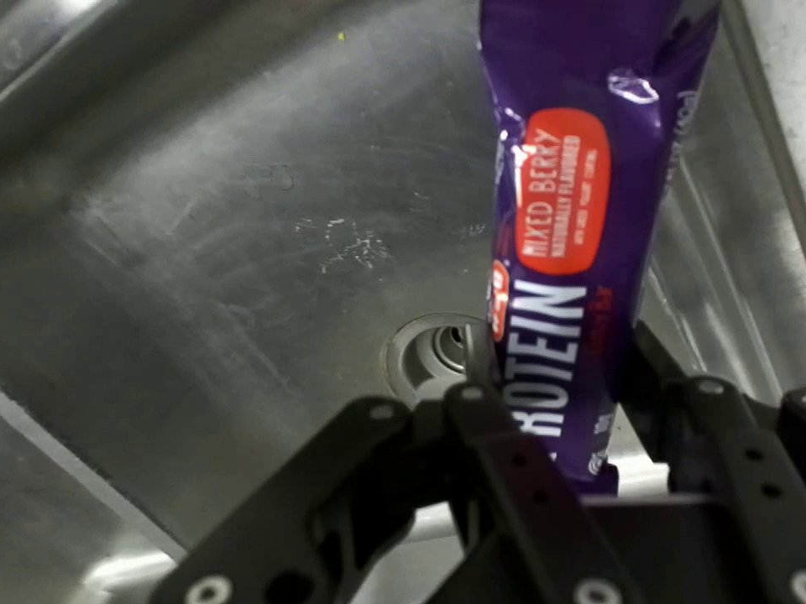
Prompt: From the camera's viewpoint, should the round drain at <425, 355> be moved right or left to close the sideways gap to the purple protein-bar packet at <593, 61>? Answer in JSON.
Response: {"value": "right"}

Prompt: Which direction, as seen by the camera, would carry the purple protein-bar packet at <593, 61> toward the round drain rather than away from it: right or left? Answer in JSON.
Response: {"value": "left"}

Prompt: Turn the image a quarter turn counterclockwise. Which of the round drain or the purple protein-bar packet at <593, 61> would then be further left? Answer in JSON.
Response: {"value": "the purple protein-bar packet"}

Prompt: Assuming they are the same real size, which would fill more of this camera's frame, the purple protein-bar packet at <593, 61> or the round drain? Answer in JSON.
Response: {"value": "the purple protein-bar packet"}

Prompt: If depth is the z coordinate along the optical axis, pointing away from the lens, is the depth of the purple protein-bar packet at <593, 61> higher than that of the round drain? Answer in JSON.
Response: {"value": "no"}

